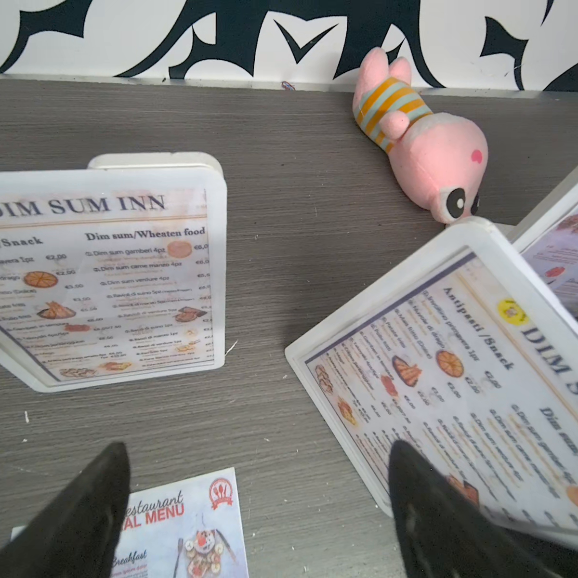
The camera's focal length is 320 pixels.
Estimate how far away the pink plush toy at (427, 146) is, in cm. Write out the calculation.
Real size ≈ 18.8 cm
Edges: (357, 81), (478, 194)
Size in pixels = √((478 - 357)² + (194 - 81)²) = 166 px
Depth = focal length × real size / size in pixels = 320 × 18.8 / 166 = 36.2 cm
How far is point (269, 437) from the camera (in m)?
0.30
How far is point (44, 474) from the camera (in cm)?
27.1
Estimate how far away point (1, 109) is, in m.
0.39
